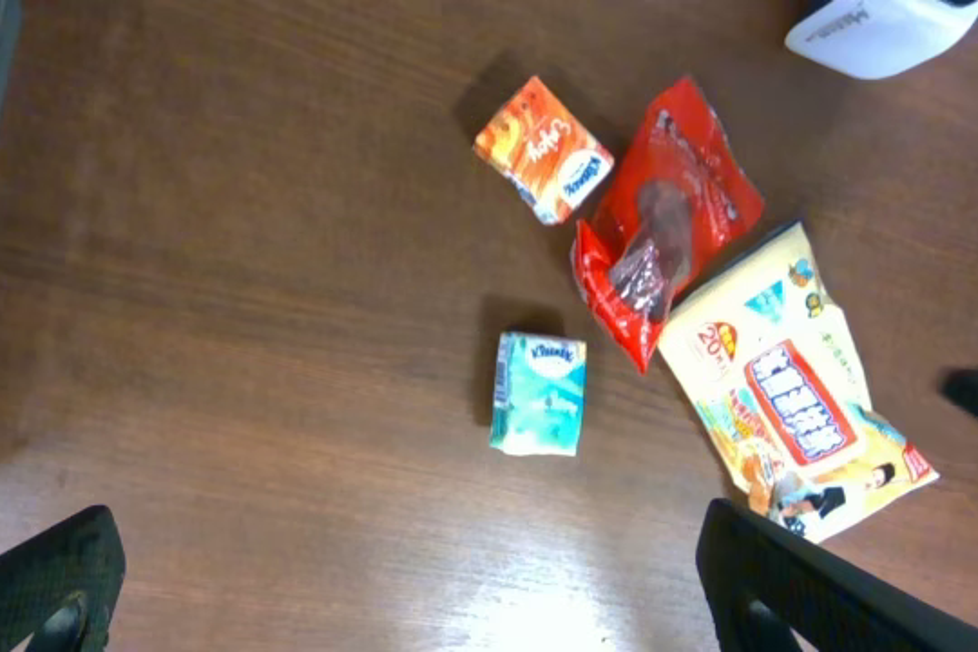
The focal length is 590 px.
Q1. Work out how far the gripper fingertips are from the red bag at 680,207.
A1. 33.6 cm.

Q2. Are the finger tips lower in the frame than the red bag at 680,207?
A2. Yes.

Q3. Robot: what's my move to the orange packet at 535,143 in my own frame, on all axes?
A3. 7.2 cm right, 1.6 cm up and 29.2 cm forward.

